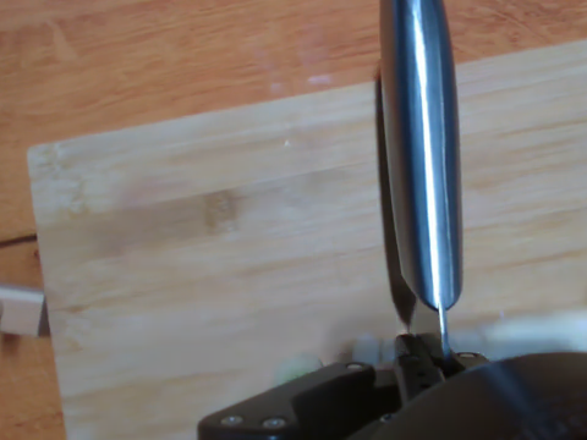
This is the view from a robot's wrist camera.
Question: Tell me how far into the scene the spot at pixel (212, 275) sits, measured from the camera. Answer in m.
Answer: ~0.248 m

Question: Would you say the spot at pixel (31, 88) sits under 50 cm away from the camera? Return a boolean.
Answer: true

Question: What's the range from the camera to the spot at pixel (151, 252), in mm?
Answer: ~251 mm

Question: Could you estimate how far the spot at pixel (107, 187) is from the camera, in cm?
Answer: ~25.5 cm

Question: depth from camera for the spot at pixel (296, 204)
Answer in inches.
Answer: ~9.8 in

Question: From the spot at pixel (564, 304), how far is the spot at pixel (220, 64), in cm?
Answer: ~19.6 cm

